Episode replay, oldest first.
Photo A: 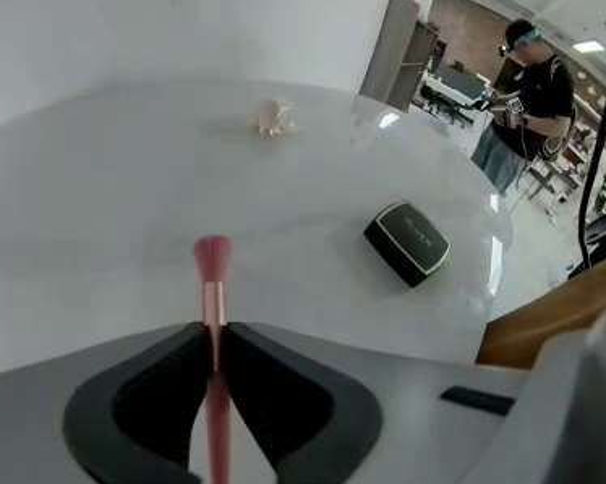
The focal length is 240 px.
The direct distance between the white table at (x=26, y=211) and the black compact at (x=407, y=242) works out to 329 millimeters.
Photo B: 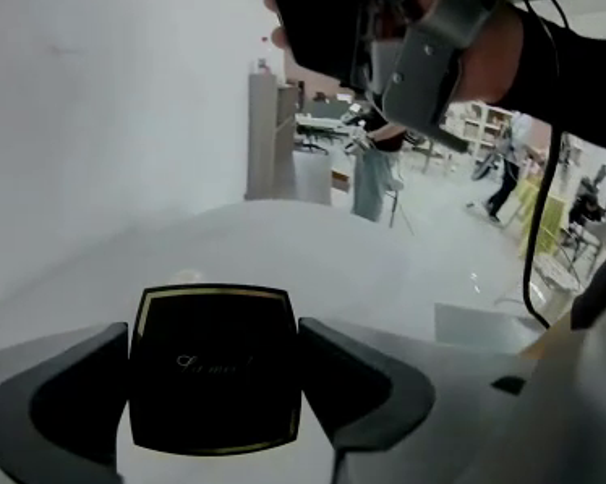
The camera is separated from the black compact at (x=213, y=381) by 97 millimeters.
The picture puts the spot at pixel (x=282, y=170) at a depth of 1556 millimeters.
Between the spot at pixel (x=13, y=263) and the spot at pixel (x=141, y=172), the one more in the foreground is the spot at pixel (x=13, y=263).
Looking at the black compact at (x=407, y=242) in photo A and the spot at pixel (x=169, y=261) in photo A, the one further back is the black compact at (x=407, y=242) in photo A.
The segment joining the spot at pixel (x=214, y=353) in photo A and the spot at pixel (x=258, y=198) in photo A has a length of 147 millimeters.
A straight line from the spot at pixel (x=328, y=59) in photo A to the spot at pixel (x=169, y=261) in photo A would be 862 millimeters long.
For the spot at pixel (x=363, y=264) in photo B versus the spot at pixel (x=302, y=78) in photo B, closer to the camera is the spot at pixel (x=363, y=264) in photo B.
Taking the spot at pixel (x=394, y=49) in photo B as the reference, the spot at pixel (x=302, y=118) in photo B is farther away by 3090 millimeters.
